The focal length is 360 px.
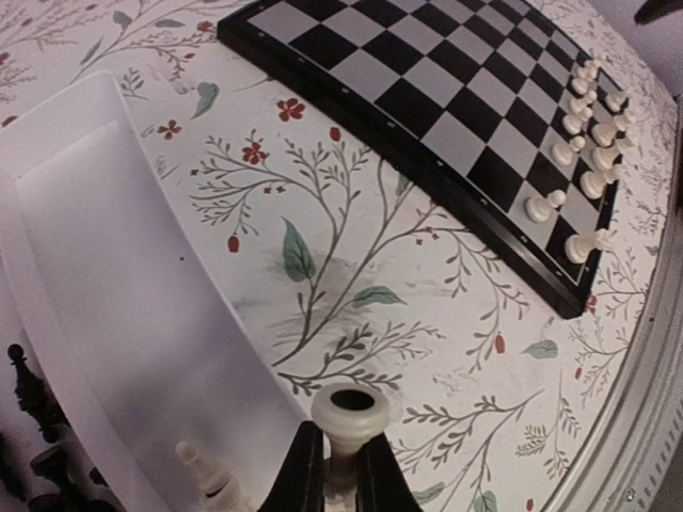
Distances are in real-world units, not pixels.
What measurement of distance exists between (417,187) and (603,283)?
0.158 meters

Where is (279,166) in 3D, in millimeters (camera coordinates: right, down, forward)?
(-30, -43, 182)

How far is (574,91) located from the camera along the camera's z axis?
0.801ft

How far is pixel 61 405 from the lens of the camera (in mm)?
100

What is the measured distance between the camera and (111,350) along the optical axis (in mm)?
138

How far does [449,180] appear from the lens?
18.4 cm

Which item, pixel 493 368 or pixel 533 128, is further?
pixel 533 128

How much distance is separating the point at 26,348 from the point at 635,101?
585mm

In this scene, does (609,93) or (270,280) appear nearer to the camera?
(270,280)

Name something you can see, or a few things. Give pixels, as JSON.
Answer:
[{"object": "clear tray", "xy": [116, 321]}]

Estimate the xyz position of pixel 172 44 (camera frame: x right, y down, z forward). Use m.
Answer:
(-0.106, -0.132, 0.191)

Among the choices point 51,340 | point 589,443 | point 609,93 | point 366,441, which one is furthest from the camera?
point 609,93

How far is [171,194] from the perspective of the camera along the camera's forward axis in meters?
0.166

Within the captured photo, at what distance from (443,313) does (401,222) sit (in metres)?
0.052

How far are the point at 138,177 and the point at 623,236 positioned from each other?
34.1 centimetres

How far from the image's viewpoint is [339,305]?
6.66 inches

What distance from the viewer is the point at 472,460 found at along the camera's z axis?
16.0cm

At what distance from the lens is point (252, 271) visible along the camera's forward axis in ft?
0.540
